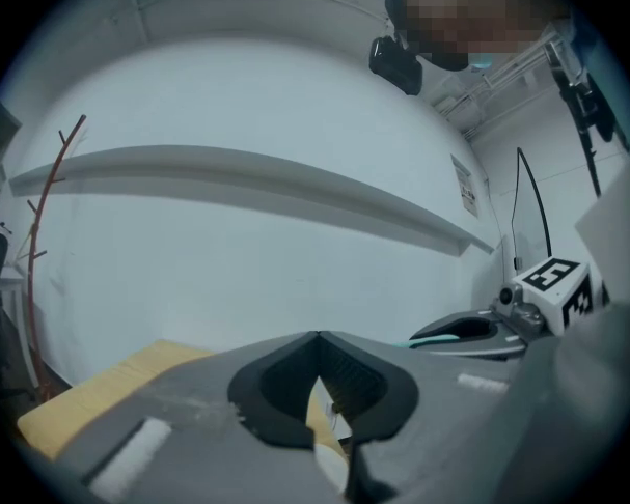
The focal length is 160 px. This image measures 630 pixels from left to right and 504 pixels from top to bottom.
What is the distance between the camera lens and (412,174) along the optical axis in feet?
2.381

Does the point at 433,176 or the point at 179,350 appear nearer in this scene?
the point at 179,350

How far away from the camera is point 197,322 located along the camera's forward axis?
48.4 centimetres

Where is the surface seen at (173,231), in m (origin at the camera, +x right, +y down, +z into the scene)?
(-0.554, -0.078, 0.487)

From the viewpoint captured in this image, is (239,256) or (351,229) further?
(351,229)

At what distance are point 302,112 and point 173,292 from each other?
922mm

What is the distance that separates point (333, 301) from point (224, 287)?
445 millimetres

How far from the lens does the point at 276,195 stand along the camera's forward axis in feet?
2.082

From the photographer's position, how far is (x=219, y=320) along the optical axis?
51.1 cm

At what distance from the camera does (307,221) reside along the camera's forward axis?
66.5cm

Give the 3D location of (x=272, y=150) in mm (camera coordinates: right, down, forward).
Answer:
(-150, -361, 489)

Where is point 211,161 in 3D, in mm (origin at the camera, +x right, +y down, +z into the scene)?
(-408, -359, 497)

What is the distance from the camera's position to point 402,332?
766mm

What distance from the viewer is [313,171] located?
559 mm

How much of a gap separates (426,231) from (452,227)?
0.678ft

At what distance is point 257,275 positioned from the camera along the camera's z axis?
57.7 centimetres

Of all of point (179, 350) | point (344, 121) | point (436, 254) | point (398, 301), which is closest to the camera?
point (179, 350)

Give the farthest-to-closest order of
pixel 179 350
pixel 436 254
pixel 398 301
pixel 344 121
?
pixel 436 254, pixel 398 301, pixel 344 121, pixel 179 350

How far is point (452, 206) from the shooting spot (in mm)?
837

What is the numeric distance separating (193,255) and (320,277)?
51.3cm

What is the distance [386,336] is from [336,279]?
17.08 inches

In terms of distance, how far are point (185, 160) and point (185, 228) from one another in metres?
0.289
